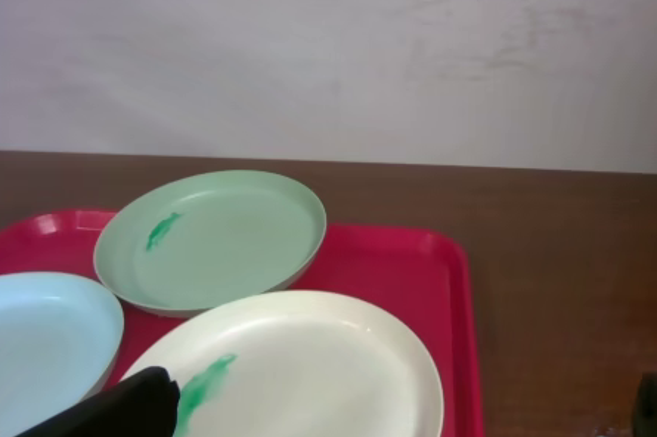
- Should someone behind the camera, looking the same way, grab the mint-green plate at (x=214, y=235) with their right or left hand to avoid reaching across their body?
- Left
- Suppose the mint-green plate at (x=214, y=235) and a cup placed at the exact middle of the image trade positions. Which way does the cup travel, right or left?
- Left
